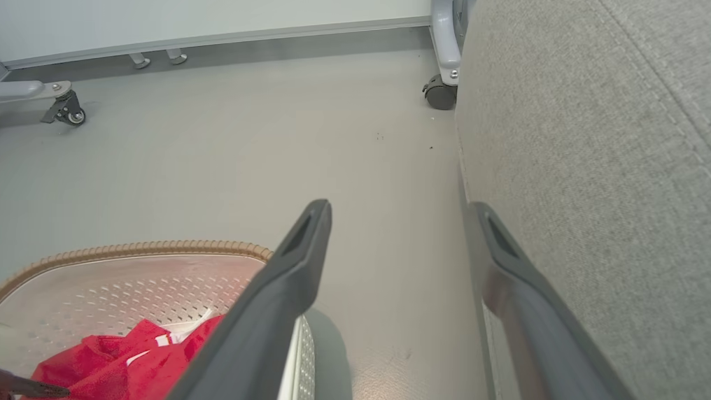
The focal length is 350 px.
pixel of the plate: Not in frame.
estimated depth of the spot at pixel [423, 39] (inches): 29
the spot at pixel [468, 1] depth (inches): 23
basket in view: Yes.
